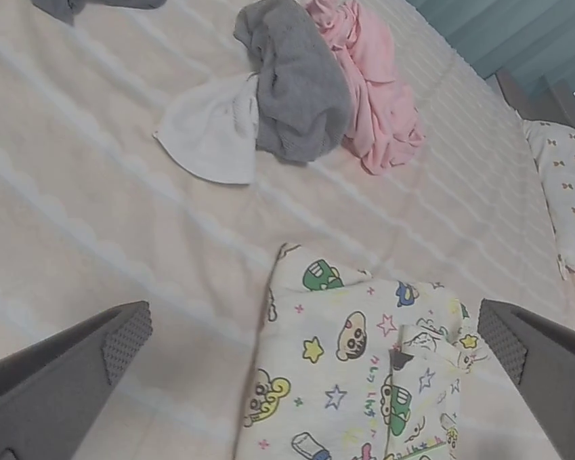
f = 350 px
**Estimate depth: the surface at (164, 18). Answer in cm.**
37.0 cm, roughly.

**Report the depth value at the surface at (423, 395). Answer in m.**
0.359 m, roughly.

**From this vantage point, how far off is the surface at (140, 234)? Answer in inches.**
The depth is 11.4 in.

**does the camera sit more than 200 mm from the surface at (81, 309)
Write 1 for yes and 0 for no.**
1

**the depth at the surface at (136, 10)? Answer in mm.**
The surface at (136, 10) sits about 349 mm away.

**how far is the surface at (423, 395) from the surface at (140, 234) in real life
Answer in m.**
Best guess: 0.324 m.

